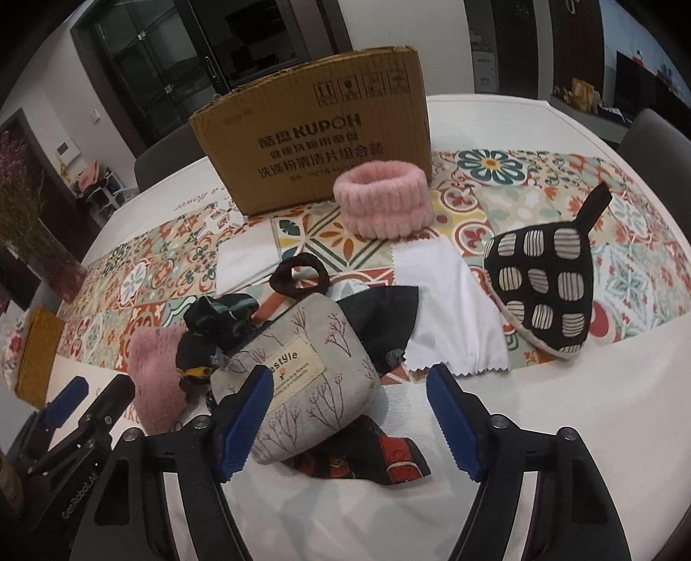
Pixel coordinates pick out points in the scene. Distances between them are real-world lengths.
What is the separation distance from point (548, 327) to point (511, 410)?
0.056 m

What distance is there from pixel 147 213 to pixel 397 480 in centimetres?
68.8

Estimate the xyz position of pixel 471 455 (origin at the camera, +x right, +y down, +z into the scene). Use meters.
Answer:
(0.037, 0.048, 0.064)

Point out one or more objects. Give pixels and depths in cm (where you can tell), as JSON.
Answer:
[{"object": "black dotted pot holder", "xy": [539, 289], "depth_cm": 13.5}, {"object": "brown hair tie", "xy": [298, 274]}, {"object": "pink fluffy headband", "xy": [382, 202], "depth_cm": 20.2}, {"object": "open cardboard box", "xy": [315, 129], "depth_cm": 20.7}, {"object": "white cloth", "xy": [449, 311], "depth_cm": 17.5}]

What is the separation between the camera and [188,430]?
0.218ft

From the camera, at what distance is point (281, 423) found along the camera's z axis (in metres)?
0.130

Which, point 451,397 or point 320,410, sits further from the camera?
point 320,410

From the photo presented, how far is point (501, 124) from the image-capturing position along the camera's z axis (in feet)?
1.074

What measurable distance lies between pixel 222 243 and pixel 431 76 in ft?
4.370

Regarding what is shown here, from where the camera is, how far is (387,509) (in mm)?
121

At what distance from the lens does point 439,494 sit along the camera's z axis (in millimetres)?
119

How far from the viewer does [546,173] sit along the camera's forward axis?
0.238 meters

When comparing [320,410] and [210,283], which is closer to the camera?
[320,410]

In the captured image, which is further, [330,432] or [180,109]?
[180,109]

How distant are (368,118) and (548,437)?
251 millimetres

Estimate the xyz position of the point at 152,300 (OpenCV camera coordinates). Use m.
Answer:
(-0.258, 0.004, 0.279)

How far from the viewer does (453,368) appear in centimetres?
15.4

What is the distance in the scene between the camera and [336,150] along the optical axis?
22.7 centimetres
